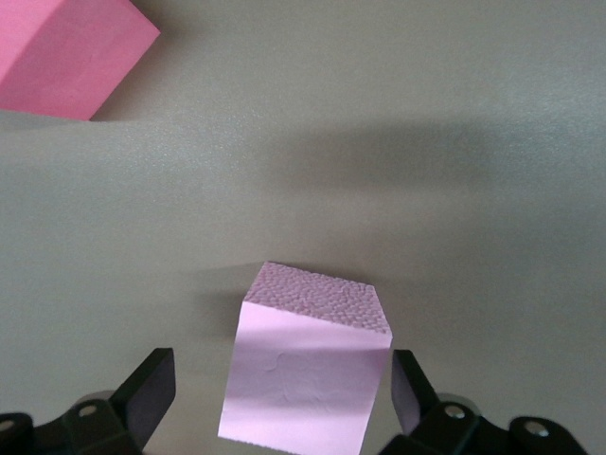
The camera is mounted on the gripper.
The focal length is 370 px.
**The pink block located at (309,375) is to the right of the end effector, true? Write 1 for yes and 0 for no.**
1

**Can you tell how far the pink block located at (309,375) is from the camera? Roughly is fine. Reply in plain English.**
The distance between the lens and the pink block located at (309,375) is 14 centimeters.

